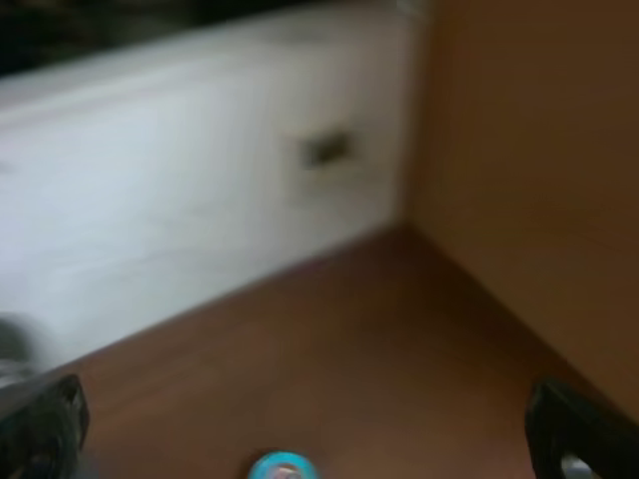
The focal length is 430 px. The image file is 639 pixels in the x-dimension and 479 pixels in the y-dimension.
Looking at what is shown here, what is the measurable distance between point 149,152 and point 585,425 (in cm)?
53.4

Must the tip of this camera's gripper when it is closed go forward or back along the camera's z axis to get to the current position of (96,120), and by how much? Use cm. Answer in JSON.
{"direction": "forward", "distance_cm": 37.7}

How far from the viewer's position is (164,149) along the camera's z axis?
532 mm

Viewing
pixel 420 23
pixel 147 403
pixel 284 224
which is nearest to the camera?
pixel 147 403

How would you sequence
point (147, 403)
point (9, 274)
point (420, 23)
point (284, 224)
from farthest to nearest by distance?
point (284, 224), point (420, 23), point (147, 403), point (9, 274)

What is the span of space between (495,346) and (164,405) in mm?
477

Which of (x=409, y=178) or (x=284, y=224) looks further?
(x=409, y=178)

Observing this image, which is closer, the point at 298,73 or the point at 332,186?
the point at 298,73

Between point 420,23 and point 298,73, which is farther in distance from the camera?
point 420,23

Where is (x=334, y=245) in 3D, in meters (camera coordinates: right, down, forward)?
(0.027, 0.011, 0.792)

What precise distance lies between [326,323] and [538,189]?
350 mm

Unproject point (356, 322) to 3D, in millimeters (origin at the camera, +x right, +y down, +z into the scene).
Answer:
(56, 129, 671)

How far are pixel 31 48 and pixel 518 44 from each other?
0.535 metres

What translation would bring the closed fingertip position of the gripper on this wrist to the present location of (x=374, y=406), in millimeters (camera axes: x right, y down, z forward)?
(76, 188, 481)

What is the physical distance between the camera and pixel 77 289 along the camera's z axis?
0.576m

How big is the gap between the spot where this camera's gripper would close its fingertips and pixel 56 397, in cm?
5.0

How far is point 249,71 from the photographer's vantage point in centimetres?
53.4

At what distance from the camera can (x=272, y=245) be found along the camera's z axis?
72.9 cm

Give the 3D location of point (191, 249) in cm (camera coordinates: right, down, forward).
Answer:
(-19.2, 1.5, 64.1)

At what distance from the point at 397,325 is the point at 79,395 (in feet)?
1.992

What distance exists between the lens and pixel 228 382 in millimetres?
603

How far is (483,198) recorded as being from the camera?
64.0cm

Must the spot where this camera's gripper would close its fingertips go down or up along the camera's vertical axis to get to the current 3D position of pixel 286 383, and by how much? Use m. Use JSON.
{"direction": "down", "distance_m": 0.167}

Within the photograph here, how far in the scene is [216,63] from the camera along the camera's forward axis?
507mm

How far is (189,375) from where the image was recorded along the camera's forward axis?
0.611 metres

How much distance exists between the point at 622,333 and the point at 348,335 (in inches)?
13.66

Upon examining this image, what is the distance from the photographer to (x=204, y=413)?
0.573 meters
